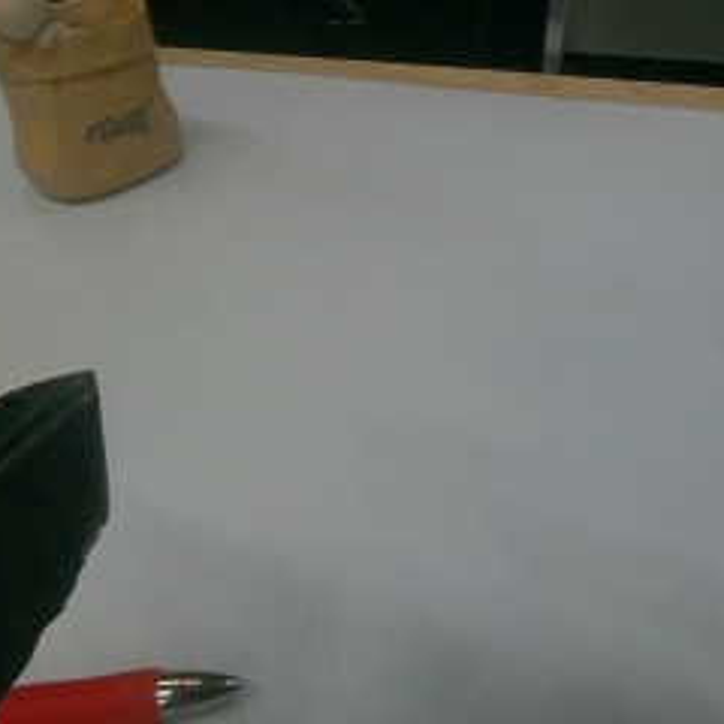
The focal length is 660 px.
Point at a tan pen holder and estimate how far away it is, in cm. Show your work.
Pixel: (88, 107)
Edge pixels: (14, 118), (158, 75)
Span in pixels = sqrt((158 - 14)^2 + (118 - 75)^2) = 150 px
True span: about 7.1 cm
Depth = focal length * true span / span in pixels = 660 * 7.1 / 150 = 31.2 cm
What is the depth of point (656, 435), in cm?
19.3
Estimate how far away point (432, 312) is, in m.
0.24
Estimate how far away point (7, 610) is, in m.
0.07
